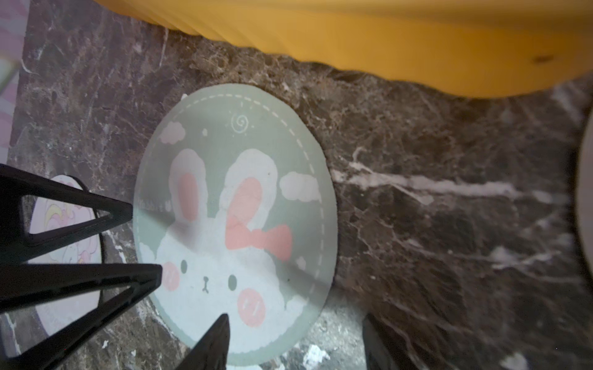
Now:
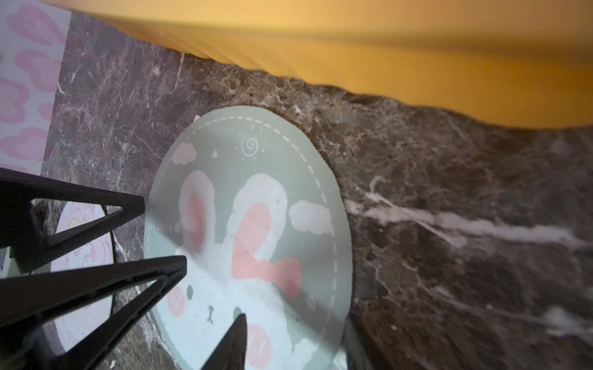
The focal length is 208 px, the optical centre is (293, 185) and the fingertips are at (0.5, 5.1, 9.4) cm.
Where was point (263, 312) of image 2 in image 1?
[257, 276]
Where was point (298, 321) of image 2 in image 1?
[289, 281]
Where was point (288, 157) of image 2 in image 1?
[277, 132]
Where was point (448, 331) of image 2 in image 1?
[417, 275]
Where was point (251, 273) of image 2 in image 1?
[244, 243]
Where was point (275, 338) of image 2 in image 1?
[269, 298]
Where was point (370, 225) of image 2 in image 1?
[353, 191]
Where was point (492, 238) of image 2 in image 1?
[453, 195]
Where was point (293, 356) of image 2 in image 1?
[285, 312]
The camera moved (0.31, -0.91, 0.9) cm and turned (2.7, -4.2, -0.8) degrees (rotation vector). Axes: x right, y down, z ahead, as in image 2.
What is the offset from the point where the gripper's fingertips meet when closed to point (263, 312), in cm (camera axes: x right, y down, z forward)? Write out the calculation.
Match in image 1: (257, 276)
Lens distortion: small
Without the rotation = (257, 276) rotated by (-2.7, 4.2, 0.8) degrees = (271, 287)
Shift in y = 287 - 312 = -25 px
Pixels from centre = 287 - 185 = 102 px
Depth = (focal length * move down - pixels from centre * move ahead) / shift = (208 * (-0.91) - 102 * 0.9) / (-25) = (-189.28 - 91.8) / (-25) = -281.08 / (-25) = 11.2 cm
Right of the camera ≈ -1.6 cm
Down from the camera ≈ 6.4 cm
From the fingertips = (right, down, depth) - fingertips = (-1.6, 6.4, 11.2) - (0.5, 5.1, 9.4) = (-2.1, 1.3, 1.8) cm
Is that point where the fingertips would close? no
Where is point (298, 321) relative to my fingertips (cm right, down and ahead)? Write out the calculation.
Match in image 1: (289, 281)
Lens distortion: small
Without the rotation = (289, 281) rotated by (-2.7, 4.2, 0.8) degrees = (303, 293)
Shift in y = 293 - 321 = -28 px
Pixels from centre = 293 - 185 = 108 px
Depth = (focal length * move down - pixels from centre * move ahead) / shift = (208 * (-0.91) - 108 * 0.9) / (-28) = (-189.28 - 97.2) / (-28) = -286.48 / (-28) = 10.2 cm
Right of the camera ≈ 0.2 cm
Down from the camera ≈ 6.3 cm
From the fingertips = (right, down, depth) - fingertips = (0.2, 6.3, 10.2) - (0.5, 5.1, 9.4) = (-0.3, 1.2, 0.8) cm
Is that point where the fingertips would close? maybe
